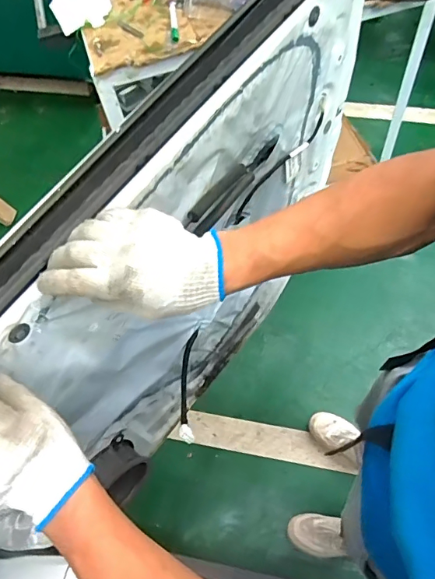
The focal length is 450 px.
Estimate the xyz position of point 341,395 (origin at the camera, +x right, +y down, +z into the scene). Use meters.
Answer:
(0.401, 0.344, 1.436)

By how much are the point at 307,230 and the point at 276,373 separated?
3.876 feet

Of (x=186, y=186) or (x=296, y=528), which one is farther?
(x=296, y=528)

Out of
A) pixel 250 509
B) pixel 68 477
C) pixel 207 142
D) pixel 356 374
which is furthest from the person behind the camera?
pixel 356 374

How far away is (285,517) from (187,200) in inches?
43.18

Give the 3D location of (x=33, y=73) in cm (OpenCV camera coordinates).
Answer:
(-87.6, -102.6, 222.5)

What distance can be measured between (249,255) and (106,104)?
91.8 cm

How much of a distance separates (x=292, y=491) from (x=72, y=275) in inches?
46.36

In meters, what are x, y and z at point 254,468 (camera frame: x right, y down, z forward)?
(0.117, 0.557, 1.385)

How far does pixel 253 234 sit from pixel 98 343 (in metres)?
0.27

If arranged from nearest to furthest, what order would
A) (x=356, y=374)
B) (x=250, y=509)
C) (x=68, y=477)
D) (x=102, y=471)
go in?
(x=68, y=477)
(x=102, y=471)
(x=250, y=509)
(x=356, y=374)

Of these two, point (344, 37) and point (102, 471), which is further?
point (102, 471)

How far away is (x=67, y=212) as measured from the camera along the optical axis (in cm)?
44.8

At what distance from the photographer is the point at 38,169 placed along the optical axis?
7.536 ft

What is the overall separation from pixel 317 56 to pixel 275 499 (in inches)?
46.68

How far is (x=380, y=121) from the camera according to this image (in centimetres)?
208.1

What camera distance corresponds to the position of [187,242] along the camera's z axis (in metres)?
0.42

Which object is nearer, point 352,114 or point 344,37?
point 344,37

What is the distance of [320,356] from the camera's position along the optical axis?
152.5 cm

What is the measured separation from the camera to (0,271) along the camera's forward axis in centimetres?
43.3

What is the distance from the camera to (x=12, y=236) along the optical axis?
0.43 m

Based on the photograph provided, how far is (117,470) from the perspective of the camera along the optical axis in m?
0.79

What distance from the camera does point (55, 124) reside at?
7.311ft
